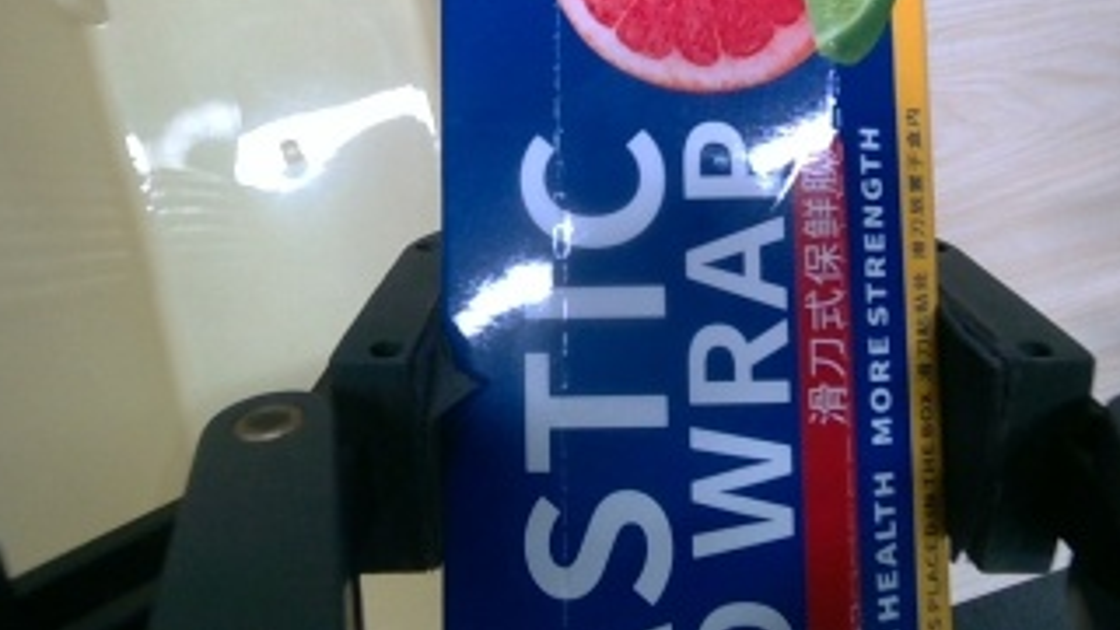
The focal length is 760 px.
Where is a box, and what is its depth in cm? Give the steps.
Location: (687, 155)
Endpoints: (447, 235), (933, 232)
Size in pixels = sqrt((933 - 447)^2 + (235 - 232)^2) = 486 px
Physical size: about 5.2 cm
Distance = focal length * physical size / size in pixels = 760 * 5.2 / 486 = 8.1 cm
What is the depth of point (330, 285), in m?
0.341
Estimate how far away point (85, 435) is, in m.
0.257
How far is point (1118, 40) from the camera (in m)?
0.400
